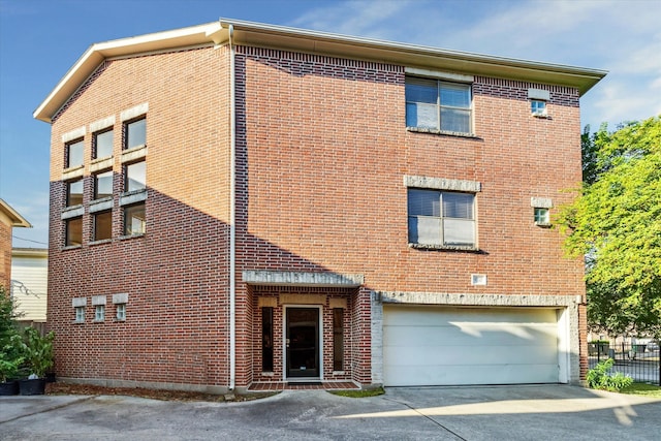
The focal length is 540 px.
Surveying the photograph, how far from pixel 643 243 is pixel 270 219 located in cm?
918

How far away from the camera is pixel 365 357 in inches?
535

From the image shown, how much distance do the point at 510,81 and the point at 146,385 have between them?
13.3 metres

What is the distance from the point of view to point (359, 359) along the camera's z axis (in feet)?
44.9

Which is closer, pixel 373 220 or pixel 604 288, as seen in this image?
pixel 373 220

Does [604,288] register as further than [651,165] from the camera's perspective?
Yes

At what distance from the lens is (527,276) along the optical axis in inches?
595

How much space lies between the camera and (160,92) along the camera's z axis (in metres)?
15.4

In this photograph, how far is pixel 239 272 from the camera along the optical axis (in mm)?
13211

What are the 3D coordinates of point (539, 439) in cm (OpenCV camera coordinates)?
(364, 381, 943)

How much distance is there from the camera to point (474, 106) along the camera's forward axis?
50.7ft

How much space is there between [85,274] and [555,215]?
14034 millimetres

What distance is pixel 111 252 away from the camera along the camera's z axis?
15930 millimetres

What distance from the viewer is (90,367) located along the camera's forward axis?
15766 millimetres

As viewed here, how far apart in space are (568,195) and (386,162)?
5646 mm

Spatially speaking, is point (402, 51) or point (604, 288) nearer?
point (402, 51)

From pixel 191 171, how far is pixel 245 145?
5.73 feet

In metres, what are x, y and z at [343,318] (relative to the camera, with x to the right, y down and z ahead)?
(0.35, 2.65, 14.62)

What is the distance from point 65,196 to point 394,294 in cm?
1134

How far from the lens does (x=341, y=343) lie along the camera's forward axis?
14633mm

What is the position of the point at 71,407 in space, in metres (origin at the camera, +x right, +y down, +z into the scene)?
(-5.83, 4.21, 12.21)
